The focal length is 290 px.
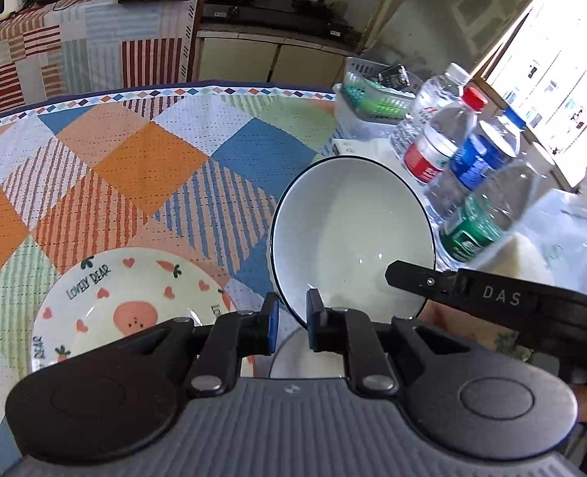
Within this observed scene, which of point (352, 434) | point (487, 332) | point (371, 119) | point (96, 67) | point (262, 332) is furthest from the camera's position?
point (96, 67)

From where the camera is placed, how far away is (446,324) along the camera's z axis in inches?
12.41

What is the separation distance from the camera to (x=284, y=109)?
474mm

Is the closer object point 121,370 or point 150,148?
point 121,370

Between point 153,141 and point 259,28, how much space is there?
0.969m

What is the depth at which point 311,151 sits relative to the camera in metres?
0.436

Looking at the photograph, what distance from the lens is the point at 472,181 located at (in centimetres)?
29.1

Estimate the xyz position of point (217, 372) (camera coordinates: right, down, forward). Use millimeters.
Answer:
(-18, 33, 64)

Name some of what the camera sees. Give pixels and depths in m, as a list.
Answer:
- cartoon-print plate (129, 301): 0.232 m
- white bowl (350, 238): 0.190 m
- bench (137, 159): 0.341 m

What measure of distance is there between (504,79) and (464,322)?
824 millimetres

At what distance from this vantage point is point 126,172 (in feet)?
1.071

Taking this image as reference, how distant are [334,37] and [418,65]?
0.566 meters

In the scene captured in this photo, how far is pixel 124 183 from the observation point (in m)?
0.317

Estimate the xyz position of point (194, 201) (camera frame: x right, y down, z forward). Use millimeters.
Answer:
(-118, -44, 334)

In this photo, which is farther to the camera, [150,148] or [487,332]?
[150,148]

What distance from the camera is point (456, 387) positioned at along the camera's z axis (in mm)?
53

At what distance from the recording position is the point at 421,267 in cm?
16.8

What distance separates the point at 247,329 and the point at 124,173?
32.2 cm
